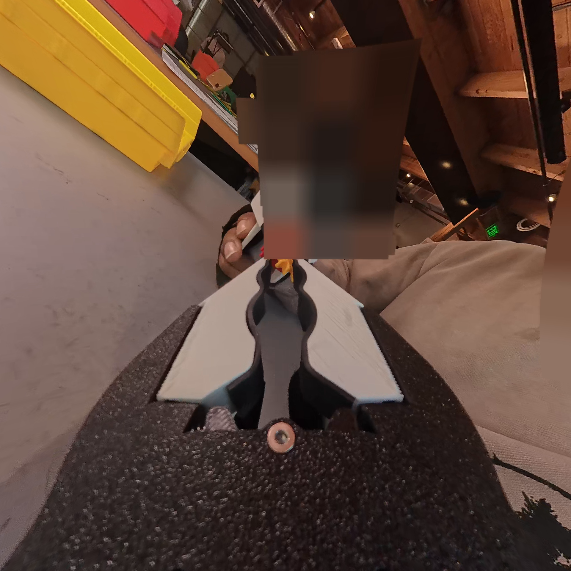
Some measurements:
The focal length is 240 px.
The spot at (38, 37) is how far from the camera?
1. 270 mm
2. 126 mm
1
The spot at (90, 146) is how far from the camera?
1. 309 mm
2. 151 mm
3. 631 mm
1
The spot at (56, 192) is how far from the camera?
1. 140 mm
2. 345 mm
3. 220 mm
3
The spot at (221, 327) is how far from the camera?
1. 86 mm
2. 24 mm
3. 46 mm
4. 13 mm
1
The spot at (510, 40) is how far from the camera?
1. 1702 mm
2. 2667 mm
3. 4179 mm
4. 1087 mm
2
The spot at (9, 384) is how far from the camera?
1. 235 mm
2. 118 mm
2
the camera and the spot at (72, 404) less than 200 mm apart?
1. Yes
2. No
1
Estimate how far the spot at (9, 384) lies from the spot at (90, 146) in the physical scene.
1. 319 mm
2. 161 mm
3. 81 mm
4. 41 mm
1
